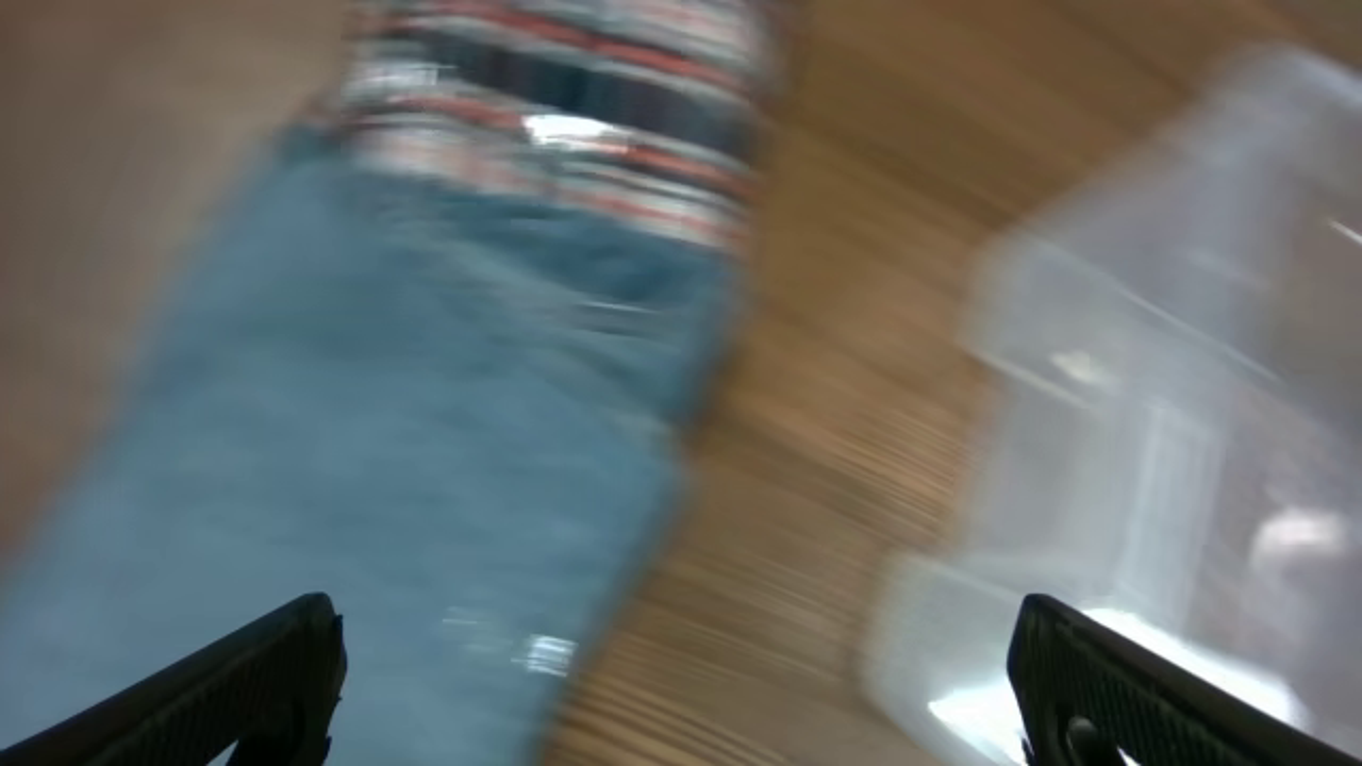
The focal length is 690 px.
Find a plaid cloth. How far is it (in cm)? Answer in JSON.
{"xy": [575, 103], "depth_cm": 29.9}
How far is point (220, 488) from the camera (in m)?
0.249
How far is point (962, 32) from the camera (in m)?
0.357
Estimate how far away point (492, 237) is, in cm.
28.3
